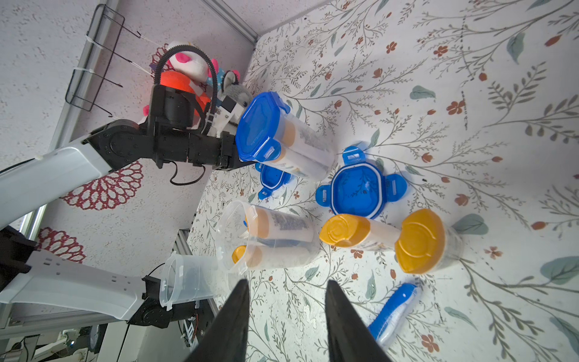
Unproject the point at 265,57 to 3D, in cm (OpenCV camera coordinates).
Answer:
(-6.5, -34.0, 61.7)

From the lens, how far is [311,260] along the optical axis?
32.2 cm

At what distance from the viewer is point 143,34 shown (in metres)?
0.57

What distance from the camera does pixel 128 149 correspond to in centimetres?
31.1

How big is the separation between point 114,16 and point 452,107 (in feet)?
2.50

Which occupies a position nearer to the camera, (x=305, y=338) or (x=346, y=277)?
(x=346, y=277)

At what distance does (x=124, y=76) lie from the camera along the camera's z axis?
56.4 cm

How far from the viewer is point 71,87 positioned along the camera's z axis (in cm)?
50.3

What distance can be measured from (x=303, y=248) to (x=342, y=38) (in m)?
0.38

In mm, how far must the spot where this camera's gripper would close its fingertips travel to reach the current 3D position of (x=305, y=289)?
253

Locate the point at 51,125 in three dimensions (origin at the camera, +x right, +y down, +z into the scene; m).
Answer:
(-0.603, -0.122, 0.515)

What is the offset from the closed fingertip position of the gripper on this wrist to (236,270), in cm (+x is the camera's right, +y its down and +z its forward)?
(-5.8, 4.9, 13.6)

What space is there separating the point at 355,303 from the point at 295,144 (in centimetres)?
20.8

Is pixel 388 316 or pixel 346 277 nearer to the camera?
pixel 388 316

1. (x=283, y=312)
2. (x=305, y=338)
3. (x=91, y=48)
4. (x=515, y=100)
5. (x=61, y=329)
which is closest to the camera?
(x=515, y=100)

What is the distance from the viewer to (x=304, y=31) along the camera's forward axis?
501mm

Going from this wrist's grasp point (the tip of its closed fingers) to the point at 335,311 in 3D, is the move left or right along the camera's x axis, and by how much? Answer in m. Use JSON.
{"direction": "right", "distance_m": 0.017}

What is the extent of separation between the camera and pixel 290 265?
0.977ft

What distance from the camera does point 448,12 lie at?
268 mm

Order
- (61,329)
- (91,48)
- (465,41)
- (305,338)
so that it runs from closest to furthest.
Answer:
(465,41)
(305,338)
(91,48)
(61,329)

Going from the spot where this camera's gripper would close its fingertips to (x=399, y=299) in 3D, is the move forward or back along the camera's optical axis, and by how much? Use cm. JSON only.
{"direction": "forward", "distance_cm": 12.2}

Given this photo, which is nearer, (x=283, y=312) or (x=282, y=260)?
(x=282, y=260)

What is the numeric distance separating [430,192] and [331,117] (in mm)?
199

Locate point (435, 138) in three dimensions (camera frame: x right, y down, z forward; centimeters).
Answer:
(17.8, -4.3, 24.3)

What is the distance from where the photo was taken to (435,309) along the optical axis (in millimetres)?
205

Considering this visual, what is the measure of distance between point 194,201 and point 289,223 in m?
0.63

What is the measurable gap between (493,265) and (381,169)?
0.461ft
